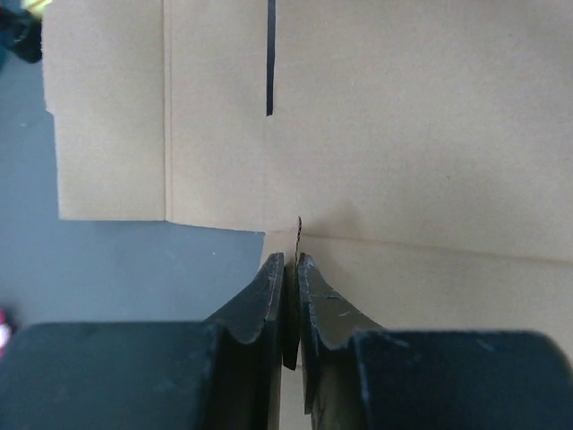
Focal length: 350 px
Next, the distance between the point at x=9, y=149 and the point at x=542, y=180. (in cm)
Around 38.1 centimeters, point to point.
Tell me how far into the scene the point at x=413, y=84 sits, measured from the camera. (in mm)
154 millimeters.
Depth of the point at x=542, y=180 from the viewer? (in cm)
Close to 13.2 centimeters.
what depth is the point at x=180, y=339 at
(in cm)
Its depth is about 3.3 centimeters.
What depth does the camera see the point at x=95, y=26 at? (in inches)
The camera is 7.5 inches from the point at x=95, y=26.
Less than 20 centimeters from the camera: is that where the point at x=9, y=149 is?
no
